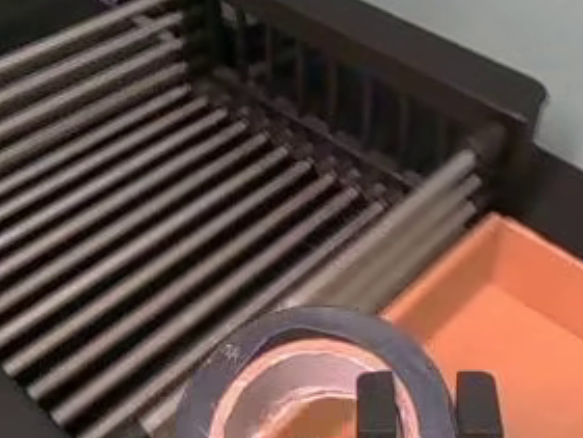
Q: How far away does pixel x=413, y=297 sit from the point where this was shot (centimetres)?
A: I'd estimate 32.0 centimetres.
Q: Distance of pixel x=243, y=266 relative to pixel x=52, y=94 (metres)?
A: 0.133 metres
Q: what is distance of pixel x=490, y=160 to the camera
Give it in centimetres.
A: 33.1 centimetres.
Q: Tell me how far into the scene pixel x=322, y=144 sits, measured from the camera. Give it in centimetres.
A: Its depth is about 43.1 centimetres.
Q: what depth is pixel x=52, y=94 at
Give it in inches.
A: Looks like 16.5 inches.
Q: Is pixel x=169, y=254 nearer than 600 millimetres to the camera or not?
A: Yes
